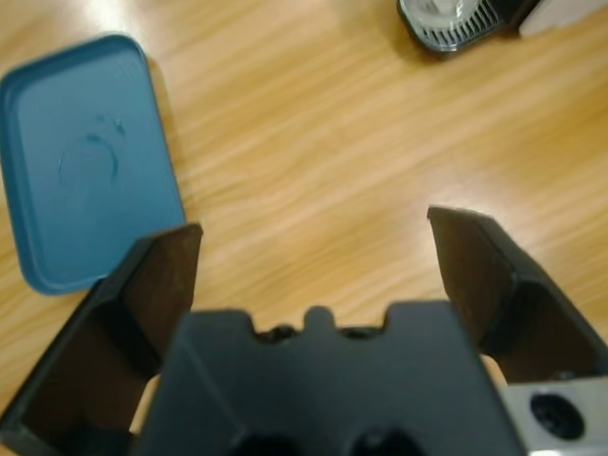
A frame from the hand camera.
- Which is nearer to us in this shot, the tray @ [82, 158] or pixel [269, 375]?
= pixel [269, 375]
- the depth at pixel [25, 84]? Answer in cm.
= 32.3
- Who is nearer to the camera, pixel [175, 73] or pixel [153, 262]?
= pixel [153, 262]
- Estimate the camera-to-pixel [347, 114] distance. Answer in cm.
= 29.4
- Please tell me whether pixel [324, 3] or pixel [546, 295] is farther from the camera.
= pixel [324, 3]
